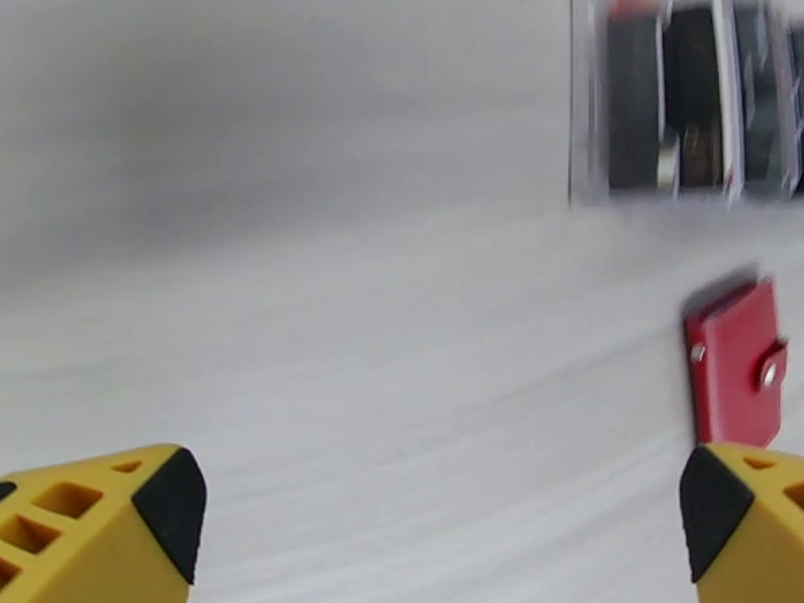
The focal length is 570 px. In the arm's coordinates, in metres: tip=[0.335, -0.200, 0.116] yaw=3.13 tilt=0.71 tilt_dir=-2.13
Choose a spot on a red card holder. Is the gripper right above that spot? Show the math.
Red card holder: pixel (737, 352)
Where the gripper would land: (299, 398)
Error right in the image ≈ 0.223 m
Error up in the image ≈ 0.003 m
Image right, in the arm's axes = (cos(yaw), sin(yaw)) = (cos(3.13), sin(3.13)) = (-1.000, 0.012)
Image up, in the arm's axes = (-sin(yaw), cos(yaw)) = (-0.012, -1.000)
Move = error right × image right + error up × image up = 0.223 × (-1.000, 0.012) + 0.003 × (-0.012, -1.000) = (-0.223, 0.000) m
New position = tip + move = (0.335, -0.200) + (-0.223, 0.000) = (0.112, -0.200) m
Distance to move = √((-0.223)² + 0.000²) = 0.223 m
Lined up (within 0.02 m)? 0.223 ≥ 0.02, so no
